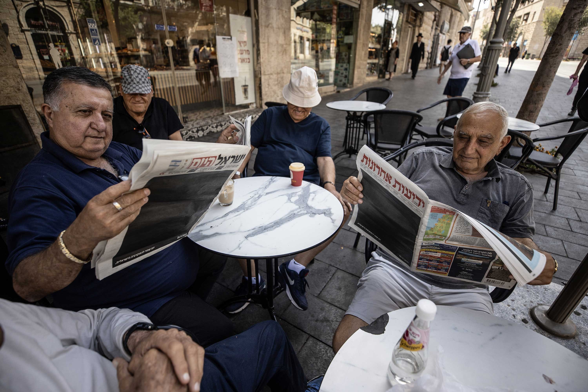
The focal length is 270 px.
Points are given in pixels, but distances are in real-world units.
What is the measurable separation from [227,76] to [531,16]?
61655mm

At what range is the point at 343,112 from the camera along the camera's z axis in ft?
23.5

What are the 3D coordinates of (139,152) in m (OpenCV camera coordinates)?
(-0.90, -0.25, 1.54)

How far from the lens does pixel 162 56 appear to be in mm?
4719

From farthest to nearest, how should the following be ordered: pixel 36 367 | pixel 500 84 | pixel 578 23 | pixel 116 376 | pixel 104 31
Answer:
pixel 500 84, pixel 104 31, pixel 578 23, pixel 116 376, pixel 36 367

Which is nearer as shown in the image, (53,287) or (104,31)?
(53,287)

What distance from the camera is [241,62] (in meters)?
5.64

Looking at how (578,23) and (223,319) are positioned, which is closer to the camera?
(223,319)

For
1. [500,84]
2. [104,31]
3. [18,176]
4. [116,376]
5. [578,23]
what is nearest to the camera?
[116,376]

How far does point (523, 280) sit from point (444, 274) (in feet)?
1.01

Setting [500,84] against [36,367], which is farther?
[500,84]

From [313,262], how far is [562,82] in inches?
734

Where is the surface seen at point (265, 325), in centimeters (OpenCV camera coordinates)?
(-11, 52, 106)

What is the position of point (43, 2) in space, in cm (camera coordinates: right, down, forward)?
(-306, -236, 324)

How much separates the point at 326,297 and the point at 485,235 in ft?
4.28

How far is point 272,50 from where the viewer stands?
6.07m

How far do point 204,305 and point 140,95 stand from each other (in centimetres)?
180

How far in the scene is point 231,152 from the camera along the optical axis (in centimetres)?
93

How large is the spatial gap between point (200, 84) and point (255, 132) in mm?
3821

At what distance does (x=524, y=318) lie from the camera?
70.7 inches

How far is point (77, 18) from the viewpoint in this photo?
11.7 ft

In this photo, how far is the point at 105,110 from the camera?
3.92ft

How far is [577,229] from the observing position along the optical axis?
104 inches
